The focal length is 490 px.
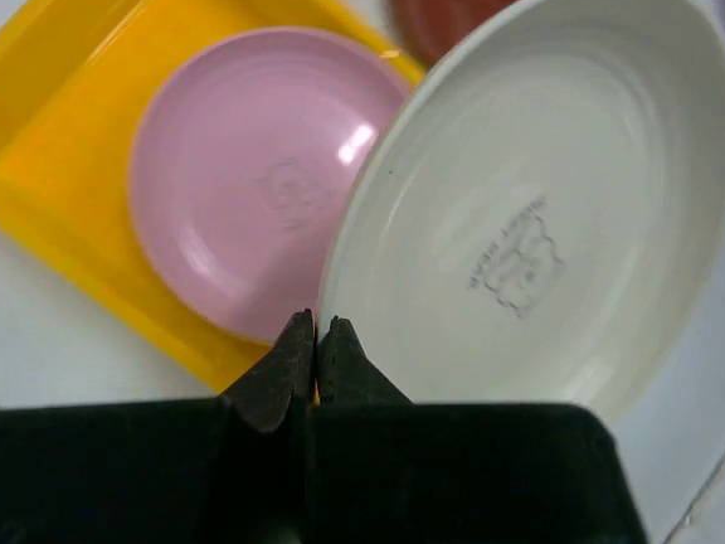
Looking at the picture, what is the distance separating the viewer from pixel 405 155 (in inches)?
5.48

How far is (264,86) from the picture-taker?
0.313 m

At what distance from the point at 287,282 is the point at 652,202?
207mm

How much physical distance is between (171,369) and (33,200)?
151mm

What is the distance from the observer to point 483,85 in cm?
14.5

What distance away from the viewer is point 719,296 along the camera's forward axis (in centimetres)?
42.9

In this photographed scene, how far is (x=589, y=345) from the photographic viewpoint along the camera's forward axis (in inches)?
8.61

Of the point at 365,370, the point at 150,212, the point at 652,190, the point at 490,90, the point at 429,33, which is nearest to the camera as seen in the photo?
the point at 365,370

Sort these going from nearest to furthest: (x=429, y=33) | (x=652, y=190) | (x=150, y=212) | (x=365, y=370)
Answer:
(x=365, y=370) < (x=652, y=190) < (x=150, y=212) < (x=429, y=33)

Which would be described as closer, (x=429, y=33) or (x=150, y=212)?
(x=150, y=212)

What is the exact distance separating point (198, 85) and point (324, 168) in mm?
92

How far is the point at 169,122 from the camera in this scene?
296 millimetres

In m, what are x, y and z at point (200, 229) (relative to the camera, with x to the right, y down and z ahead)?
(-0.102, -0.027, 0.308)

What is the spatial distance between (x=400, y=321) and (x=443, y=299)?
2.0cm

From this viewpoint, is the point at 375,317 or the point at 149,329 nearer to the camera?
the point at 375,317

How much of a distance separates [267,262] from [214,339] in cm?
6.8

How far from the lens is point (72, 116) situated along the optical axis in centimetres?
34.2

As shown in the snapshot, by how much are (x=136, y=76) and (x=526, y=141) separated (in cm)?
30.3

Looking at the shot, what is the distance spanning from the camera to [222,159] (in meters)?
0.311

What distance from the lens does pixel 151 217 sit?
298 millimetres

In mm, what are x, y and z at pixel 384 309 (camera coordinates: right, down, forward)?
(7, 12, 156)

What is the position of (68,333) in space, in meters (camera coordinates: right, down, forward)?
(-0.207, 0.043, 0.340)

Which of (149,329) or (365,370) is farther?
(149,329)
